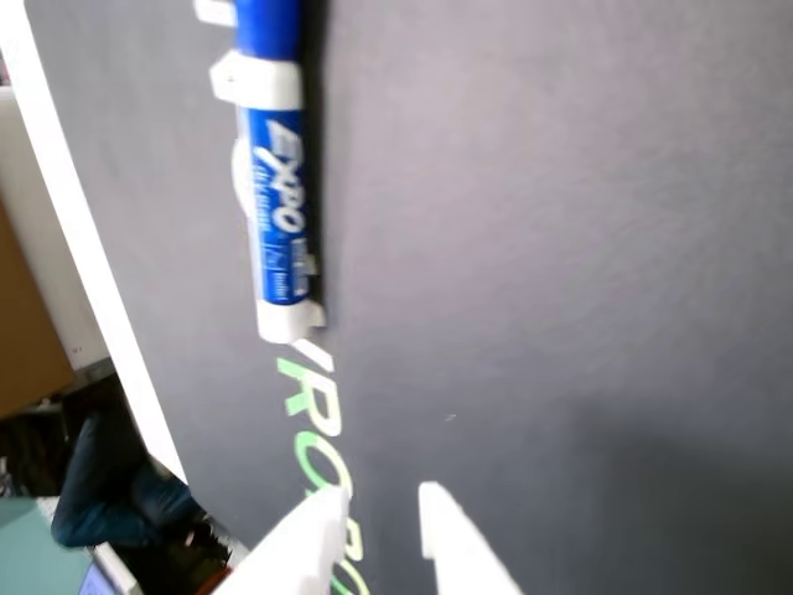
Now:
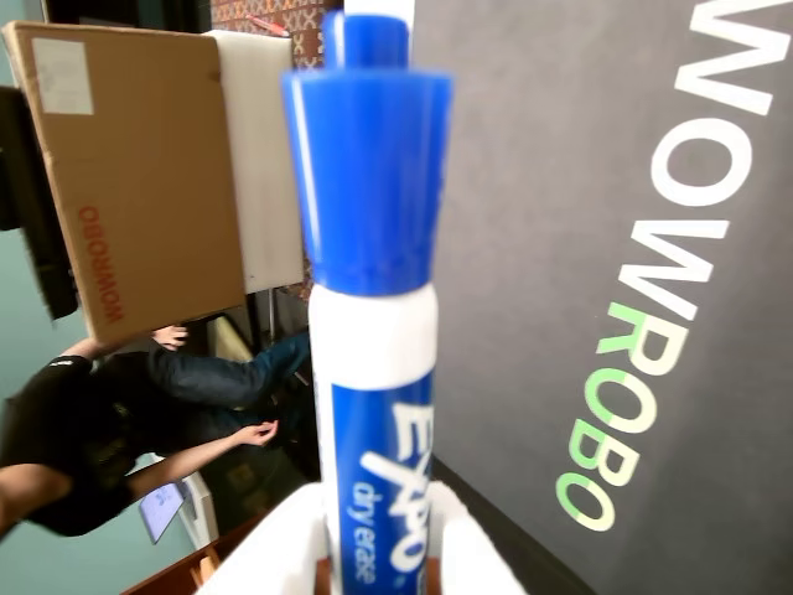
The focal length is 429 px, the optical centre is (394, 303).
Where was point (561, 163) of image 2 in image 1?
[181, 205]
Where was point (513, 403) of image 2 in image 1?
[259, 476]
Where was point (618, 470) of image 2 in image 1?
[352, 540]
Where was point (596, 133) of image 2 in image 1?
[189, 167]
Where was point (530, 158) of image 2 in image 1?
[159, 202]
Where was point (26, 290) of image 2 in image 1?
out of view
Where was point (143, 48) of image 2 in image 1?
out of view
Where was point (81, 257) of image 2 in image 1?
out of view
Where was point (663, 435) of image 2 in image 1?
[365, 500]
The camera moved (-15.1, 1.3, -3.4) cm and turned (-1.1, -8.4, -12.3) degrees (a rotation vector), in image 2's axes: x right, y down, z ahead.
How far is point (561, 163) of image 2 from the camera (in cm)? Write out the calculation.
Match in image 1: (181, 205)
Lens distortion: small
Without the rotation = (181, 205) rotated by (1.1, 8.4, 12.3) degrees = (278, 167)
Parallax in x = 278 - 561 = -283 px
Pixels from centre = 278 - 394 = -116 px
Depth = (focal length * move right - pixels from centre * move ahead) / parallax = (429 * (-15.1) - (-116) * (-3.4)) / (-283) = (-6477.9 - 394.4) / (-283) = -6872.3 / (-283) = 24.3 cm
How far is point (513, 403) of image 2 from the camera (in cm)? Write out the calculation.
Match in image 1: (259, 476)
Lens distortion: small
Without the rotation = (259, 476) rotated by (1.1, 8.4, 12.3) degrees = (295, 435)
Parallax in x = 295 - 513 = -218 px
Pixels from centre = 295 - 394 = -99 px
Depth = (focal length * move right - pixels from centre * move ahead) / parallax = (429 * (-15.1) - (-99) * (-3.4)) / (-218) = (-6477.9 - 336.6) / (-218) = -6814.5 / (-218) = 31.3 cm
